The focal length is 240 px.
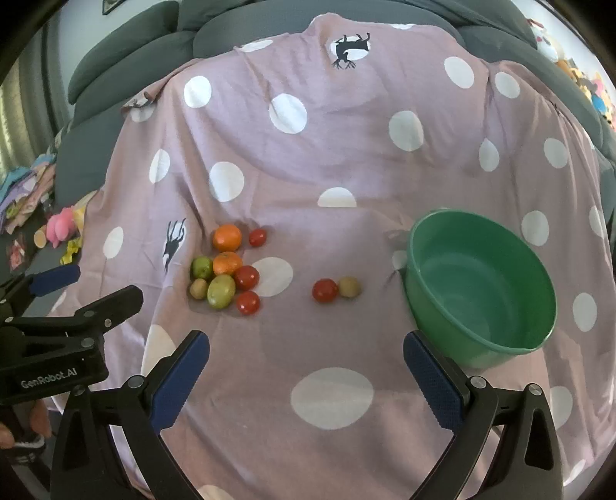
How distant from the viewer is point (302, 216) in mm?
371

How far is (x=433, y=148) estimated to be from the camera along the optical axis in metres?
0.340

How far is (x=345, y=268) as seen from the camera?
304 millimetres

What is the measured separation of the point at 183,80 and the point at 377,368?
56.1cm

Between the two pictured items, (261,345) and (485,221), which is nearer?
(261,345)

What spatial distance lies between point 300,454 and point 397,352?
0.124 m

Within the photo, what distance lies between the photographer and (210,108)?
33.6 centimetres

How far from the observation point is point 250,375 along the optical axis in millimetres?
198

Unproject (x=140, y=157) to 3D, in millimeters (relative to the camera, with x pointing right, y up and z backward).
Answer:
(-357, 226, -381)

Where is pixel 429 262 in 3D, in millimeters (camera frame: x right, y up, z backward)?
(167, 0, -294)

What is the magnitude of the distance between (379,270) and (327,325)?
90 mm

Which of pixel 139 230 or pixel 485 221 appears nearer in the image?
pixel 485 221

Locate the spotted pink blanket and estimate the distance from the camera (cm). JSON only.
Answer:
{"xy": [347, 162], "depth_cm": 37.1}

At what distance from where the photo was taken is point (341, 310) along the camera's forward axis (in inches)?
10.17

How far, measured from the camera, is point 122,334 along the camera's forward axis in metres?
0.249

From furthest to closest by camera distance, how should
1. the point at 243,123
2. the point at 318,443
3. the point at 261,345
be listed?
the point at 243,123, the point at 261,345, the point at 318,443

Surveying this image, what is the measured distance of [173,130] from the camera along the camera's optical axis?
0.343 meters

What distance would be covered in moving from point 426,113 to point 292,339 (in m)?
0.401
